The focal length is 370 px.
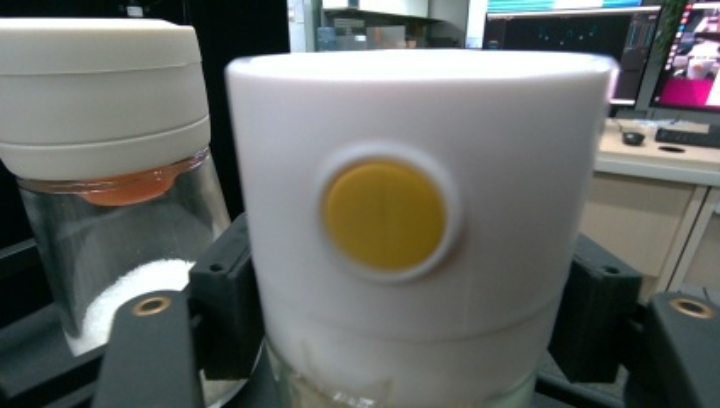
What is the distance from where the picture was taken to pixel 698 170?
41.84 inches

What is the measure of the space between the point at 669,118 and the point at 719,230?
1.785ft

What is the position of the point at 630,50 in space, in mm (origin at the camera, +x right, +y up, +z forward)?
(1014, 574, 1368)

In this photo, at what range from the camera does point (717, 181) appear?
1.04 metres

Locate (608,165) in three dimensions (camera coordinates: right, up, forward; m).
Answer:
(0.800, 0.122, 1.177)

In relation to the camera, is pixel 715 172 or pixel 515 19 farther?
pixel 515 19

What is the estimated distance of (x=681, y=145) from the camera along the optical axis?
1.24m

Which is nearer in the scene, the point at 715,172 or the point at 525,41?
the point at 715,172

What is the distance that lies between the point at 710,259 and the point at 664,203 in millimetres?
210

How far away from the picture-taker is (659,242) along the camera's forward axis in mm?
1177

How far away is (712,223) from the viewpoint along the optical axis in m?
1.09

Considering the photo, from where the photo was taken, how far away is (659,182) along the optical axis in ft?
3.69

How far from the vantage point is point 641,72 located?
137.1cm

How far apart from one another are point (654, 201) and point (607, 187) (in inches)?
5.22

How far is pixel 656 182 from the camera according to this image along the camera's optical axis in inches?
44.45

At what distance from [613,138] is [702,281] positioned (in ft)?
1.75
